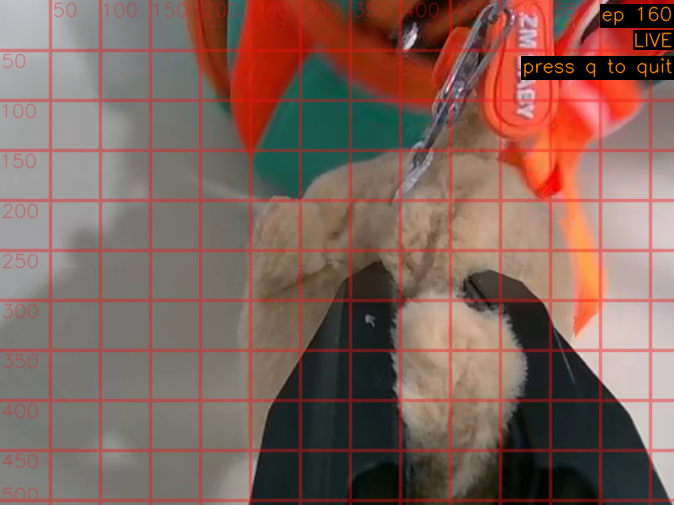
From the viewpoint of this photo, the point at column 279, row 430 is 2.5 inches away.
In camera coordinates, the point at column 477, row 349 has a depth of 2.6 inches.
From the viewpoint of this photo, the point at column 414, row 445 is 2.5 inches away.
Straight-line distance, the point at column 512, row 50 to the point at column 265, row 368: 2.6 inches.
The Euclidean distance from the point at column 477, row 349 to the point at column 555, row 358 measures 0.4 inches.
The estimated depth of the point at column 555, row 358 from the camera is 2.6 inches.
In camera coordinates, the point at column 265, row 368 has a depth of 4.2 inches.
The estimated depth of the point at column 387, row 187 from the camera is 4.0 inches.
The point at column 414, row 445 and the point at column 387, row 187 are 2.0 inches apart.
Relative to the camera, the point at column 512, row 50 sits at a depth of 3.5 inches.
